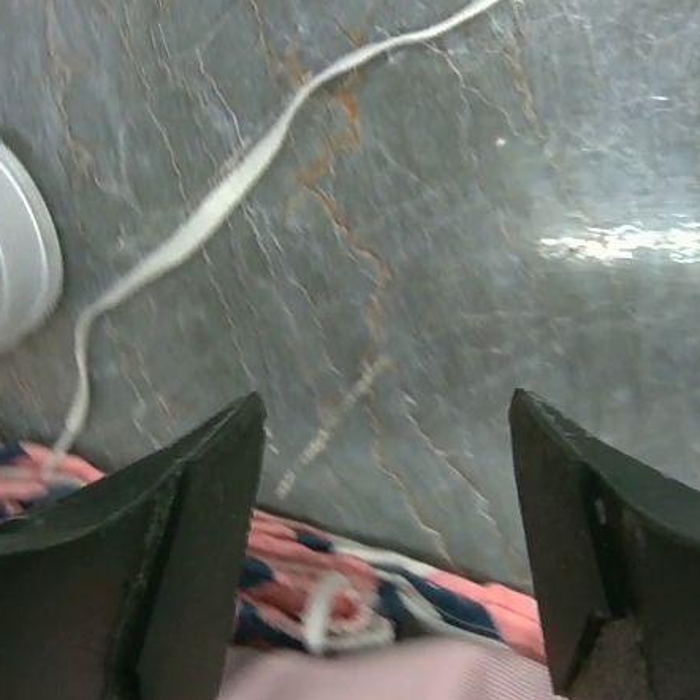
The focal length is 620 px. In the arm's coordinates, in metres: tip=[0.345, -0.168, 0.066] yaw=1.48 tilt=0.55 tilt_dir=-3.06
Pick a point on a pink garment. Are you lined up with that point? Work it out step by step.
Pink garment: at (439, 672)
Spot straight below the gripper: (407, 333)
Offset right in the picture ≈ 0.013 m
Offset up in the picture ≈ -0.111 m
Picture right, in the arm's axes = (cos(yaw), sin(yaw)) = (cos(1.48), sin(1.48)) = (0.091, 0.996)
Picture up, in the arm's axes = (-sin(yaw), cos(yaw)) = (-0.996, 0.091)
Move = offset right × picture right + offset up × picture up = 0.013 × (0.091, 0.996) + (-0.111) × (-0.996, 0.091) = (0.112, 0.003) m
Target = tip + move = (0.345, -0.168) + (0.112, 0.003) = (0.457, -0.165) m
Distance to move = √(0.112² + 0.003²) = 0.112 m
Lined up (within 0.02 m)? 0.112 ≥ 0.02, so no
